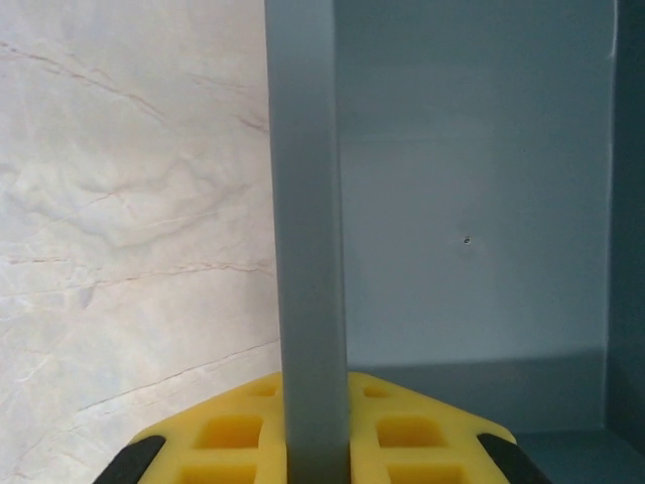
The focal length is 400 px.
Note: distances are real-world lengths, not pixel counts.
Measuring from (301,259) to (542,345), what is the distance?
160 millimetres

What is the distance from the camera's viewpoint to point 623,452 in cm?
16.3

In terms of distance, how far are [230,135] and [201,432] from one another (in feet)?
0.428

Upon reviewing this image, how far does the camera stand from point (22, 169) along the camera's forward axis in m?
0.166

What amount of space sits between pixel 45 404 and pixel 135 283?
0.228 ft

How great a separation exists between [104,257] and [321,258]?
14.4 cm

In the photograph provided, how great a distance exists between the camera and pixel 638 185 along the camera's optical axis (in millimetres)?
154

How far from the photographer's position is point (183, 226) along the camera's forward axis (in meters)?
0.170

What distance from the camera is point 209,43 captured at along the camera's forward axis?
16.4 cm

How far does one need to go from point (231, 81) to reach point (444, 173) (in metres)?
0.099

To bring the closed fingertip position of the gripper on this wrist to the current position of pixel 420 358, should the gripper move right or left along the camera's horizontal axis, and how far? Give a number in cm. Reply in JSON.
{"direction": "right", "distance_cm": 4.6}

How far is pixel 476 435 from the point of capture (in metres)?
0.061

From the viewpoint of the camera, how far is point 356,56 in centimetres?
16.4

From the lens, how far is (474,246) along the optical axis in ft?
0.565

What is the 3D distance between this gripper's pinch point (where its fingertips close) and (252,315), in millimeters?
87

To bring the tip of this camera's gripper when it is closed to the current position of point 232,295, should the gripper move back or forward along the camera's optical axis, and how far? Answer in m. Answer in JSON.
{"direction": "forward", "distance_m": 0.081}

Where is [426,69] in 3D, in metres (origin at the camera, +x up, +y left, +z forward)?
(0.073, -0.046, 0.165)

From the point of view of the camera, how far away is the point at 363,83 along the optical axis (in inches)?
6.50

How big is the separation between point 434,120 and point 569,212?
0.071 m

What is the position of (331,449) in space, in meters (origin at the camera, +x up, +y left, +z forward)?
(-0.032, -0.002, 0.061)

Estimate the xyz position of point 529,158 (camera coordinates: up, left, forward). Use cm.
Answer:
(3.6, -9.1, 16.8)

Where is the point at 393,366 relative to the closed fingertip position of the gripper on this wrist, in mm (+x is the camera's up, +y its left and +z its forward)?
(-20, -34, 84)
